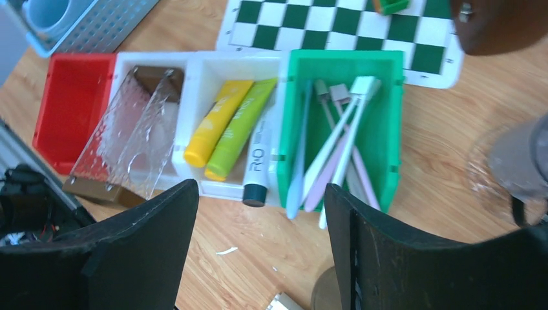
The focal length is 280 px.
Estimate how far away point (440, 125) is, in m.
0.339
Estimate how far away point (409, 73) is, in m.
0.354
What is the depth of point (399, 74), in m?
0.282
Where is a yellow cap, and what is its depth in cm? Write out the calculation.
Location: (198, 151)
Endpoints: (191, 165), (204, 139)
Size in pixels = sqrt((204 - 191)^2 + (165 - 139)^2) = 29 px
Actual size: about 3.5 cm
Distance from the camera = focal length * actual size / size in pixels = 280 * 3.5 / 29 = 33.8 cm
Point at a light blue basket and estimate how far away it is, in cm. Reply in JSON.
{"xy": [101, 28], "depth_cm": 42.9}
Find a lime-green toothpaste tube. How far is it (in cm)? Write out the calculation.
Location: (231, 143)
Endpoints: (232, 119), (252, 129)
Size in pixels = sqrt((252 - 232)^2 + (129 - 119)^2) = 22 px
Actual size: about 2.8 cm
Distance from the camera = focal length * actual size / size in pixels = 280 * 2.8 / 22 = 35.6 cm
